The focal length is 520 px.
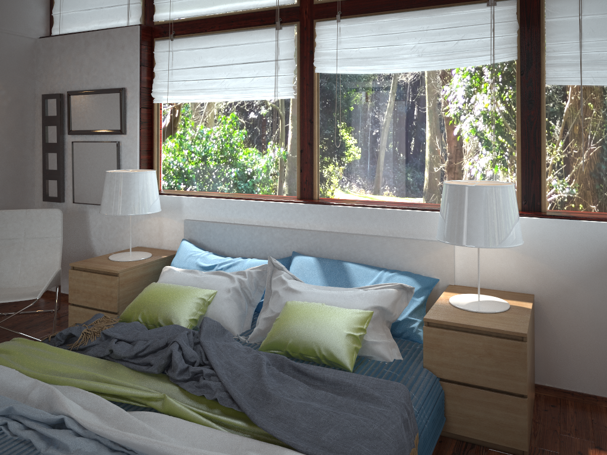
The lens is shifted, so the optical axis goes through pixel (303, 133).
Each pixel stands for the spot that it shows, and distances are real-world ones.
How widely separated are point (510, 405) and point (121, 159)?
3.07 meters

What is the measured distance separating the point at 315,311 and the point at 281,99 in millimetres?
1547

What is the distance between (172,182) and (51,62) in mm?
1551

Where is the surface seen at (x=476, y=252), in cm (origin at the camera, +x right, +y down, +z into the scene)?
(94, 64, 282)

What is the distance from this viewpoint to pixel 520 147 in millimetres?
2839

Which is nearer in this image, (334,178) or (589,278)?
(589,278)

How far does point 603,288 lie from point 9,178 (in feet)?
14.0

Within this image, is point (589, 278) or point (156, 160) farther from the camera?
point (156, 160)

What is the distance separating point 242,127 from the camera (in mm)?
3671

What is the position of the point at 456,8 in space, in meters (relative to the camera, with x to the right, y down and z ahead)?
(0.88, -0.73, 3.00)

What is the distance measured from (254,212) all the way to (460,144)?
140 centimetres

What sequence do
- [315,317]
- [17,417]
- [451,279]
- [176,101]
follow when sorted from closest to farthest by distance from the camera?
[17,417] < [315,317] < [451,279] < [176,101]

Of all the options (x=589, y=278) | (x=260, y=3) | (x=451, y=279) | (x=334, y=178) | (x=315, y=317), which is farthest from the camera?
(x=260, y=3)

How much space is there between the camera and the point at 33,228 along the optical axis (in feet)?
12.5

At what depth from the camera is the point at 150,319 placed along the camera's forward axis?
2.70 metres

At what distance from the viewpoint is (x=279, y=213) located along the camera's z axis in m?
3.37

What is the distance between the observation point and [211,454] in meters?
1.47

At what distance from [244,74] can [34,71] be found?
2076 millimetres

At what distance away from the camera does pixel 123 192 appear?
335 cm

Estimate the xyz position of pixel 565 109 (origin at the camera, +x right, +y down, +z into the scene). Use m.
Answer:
(1.40, -0.13, 2.76)

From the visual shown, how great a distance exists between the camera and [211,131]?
3.79 m

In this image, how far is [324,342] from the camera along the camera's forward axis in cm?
229

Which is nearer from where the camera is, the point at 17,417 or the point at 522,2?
the point at 17,417
